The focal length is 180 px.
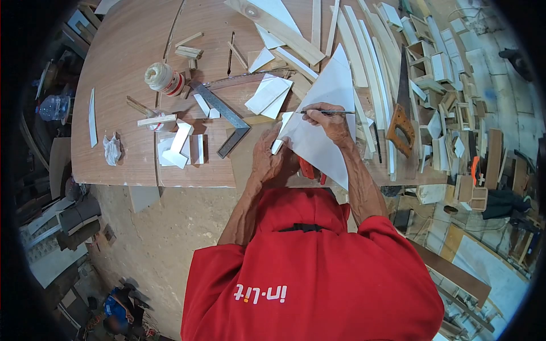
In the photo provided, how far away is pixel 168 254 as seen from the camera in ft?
4.421

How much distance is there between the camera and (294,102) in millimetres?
474

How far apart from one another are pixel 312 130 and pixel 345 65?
0.256 m

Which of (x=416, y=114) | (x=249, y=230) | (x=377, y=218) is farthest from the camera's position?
(x=416, y=114)

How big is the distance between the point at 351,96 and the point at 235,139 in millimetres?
362

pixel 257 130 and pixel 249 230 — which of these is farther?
pixel 257 130

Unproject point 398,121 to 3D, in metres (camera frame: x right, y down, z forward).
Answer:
(0.378, -0.180, 0.458)

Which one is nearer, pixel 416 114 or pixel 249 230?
pixel 249 230

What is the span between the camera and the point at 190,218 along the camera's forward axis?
1.305 metres

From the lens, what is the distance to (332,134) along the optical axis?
0.373 meters

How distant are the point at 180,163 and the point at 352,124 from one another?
0.510 meters

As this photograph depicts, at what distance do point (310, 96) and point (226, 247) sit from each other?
0.416 m

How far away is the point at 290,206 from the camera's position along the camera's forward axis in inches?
16.95

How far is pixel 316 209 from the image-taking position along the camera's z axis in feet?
1.399

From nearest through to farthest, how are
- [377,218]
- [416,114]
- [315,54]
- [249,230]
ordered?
[377,218] → [249,230] → [315,54] → [416,114]

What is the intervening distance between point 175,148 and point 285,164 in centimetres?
32.2

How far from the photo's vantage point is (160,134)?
463 mm

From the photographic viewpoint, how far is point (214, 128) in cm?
47.3

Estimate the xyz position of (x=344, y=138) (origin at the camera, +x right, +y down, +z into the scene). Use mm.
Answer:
(140, -86, 373)

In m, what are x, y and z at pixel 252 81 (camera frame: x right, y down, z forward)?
(-0.087, -0.276, 0.449)

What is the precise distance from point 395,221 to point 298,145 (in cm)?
164.9

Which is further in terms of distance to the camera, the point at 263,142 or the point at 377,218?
the point at 263,142

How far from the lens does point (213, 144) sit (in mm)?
482
